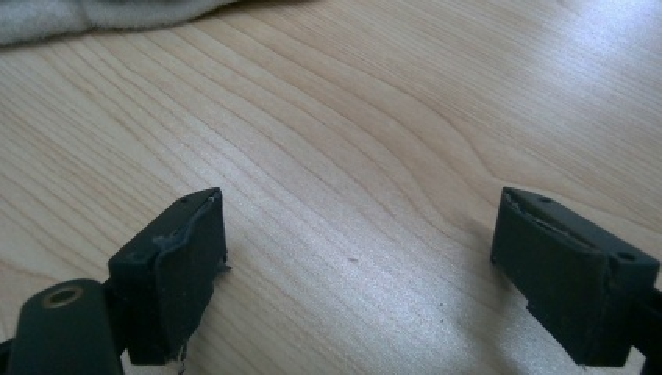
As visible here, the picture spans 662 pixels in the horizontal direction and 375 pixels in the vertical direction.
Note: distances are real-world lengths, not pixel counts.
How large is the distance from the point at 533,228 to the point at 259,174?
8.2 centimetres

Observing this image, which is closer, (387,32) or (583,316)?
(583,316)

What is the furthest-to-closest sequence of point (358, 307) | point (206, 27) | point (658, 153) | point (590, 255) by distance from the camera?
point (206, 27) > point (658, 153) > point (358, 307) > point (590, 255)

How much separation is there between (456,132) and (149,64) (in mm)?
127

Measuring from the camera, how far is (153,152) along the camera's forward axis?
0.395 feet

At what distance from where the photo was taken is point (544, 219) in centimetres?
7.3

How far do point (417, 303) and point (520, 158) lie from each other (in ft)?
0.214

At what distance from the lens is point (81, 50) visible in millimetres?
145

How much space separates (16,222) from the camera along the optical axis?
107 mm

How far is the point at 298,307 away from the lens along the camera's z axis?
0.096 meters

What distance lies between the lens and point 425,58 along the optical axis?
0.470ft

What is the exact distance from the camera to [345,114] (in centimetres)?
12.9

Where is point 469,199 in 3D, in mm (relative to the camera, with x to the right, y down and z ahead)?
(46, 4, 112)

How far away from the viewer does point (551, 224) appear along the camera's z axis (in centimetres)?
7.0

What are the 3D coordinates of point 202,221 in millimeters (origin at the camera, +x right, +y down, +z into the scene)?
(-29, 8, 75)

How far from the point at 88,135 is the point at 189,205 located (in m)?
0.076

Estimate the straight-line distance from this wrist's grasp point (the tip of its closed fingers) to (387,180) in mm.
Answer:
14

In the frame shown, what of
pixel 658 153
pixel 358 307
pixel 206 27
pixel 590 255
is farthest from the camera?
pixel 206 27

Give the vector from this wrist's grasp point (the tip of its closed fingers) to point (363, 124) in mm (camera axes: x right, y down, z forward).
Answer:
(3, -30, 14)

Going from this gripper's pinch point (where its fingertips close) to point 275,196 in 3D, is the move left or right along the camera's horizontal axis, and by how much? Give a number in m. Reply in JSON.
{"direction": "left", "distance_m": 0.027}

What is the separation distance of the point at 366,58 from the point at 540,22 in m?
0.085

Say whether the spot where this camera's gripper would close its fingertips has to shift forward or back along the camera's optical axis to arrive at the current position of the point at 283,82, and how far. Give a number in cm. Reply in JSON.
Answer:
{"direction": "forward", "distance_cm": 2.4}

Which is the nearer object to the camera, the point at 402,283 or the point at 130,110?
the point at 402,283

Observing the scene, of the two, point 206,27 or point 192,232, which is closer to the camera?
point 192,232

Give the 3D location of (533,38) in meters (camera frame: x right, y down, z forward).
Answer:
(0.090, -0.066, 0.149)

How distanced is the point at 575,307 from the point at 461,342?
37mm

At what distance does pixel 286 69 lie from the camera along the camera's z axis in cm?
14.0
